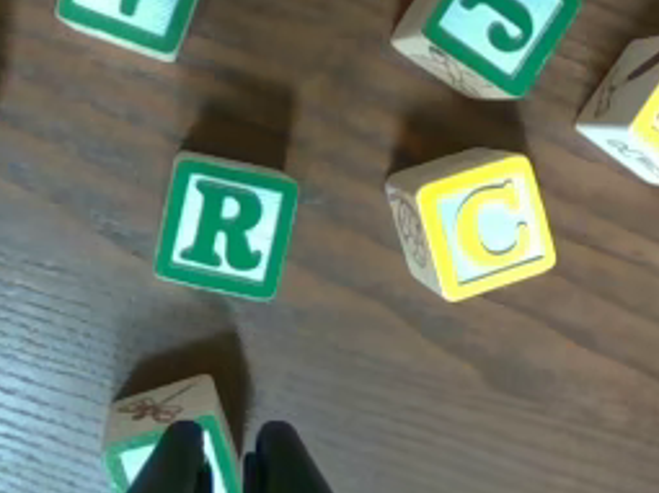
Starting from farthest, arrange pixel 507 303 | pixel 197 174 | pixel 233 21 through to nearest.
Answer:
pixel 507 303 > pixel 233 21 > pixel 197 174

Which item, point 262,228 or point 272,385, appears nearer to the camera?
point 262,228

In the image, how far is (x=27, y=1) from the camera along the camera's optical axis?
20.9 cm

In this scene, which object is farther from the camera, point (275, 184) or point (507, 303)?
point (507, 303)

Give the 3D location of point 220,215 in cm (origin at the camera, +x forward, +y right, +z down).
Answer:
(19.8, -2.6, -0.7)

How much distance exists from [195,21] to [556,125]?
0.341 feet

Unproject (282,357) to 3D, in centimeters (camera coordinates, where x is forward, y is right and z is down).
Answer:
(23.8, -1.4, 3.0)

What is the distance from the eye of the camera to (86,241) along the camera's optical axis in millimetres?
222

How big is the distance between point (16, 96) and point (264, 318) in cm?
9.0

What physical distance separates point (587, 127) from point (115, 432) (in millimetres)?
148

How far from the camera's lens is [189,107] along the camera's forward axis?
22.1cm

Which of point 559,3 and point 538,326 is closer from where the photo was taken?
point 559,3

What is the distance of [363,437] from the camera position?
24.6cm

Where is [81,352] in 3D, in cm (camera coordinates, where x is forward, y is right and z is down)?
(22.7, -6.8, 2.9)

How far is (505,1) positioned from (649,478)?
149 millimetres

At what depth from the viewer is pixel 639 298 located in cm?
25.4

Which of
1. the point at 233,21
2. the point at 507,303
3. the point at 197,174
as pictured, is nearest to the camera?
the point at 197,174

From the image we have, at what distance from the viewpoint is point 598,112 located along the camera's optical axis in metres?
0.232

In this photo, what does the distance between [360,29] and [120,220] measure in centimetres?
8.3

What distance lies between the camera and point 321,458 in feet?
0.802

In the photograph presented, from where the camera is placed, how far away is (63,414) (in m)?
0.229

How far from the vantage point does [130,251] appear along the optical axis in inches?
8.85

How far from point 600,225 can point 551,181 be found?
1.9 centimetres
